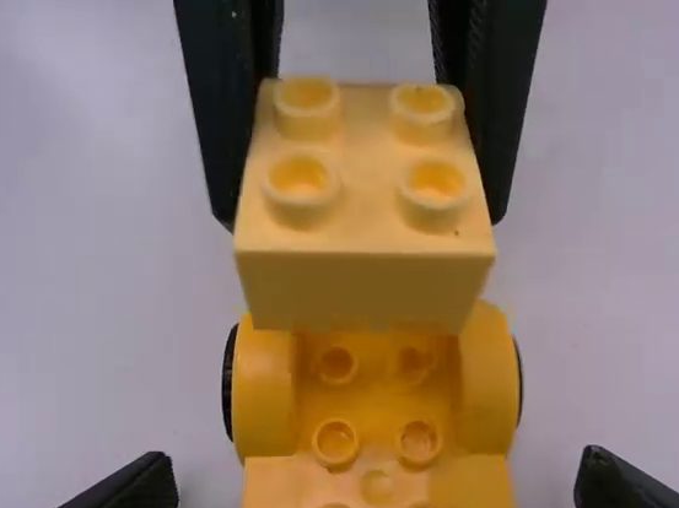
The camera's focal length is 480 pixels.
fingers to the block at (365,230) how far 5.6 cm.
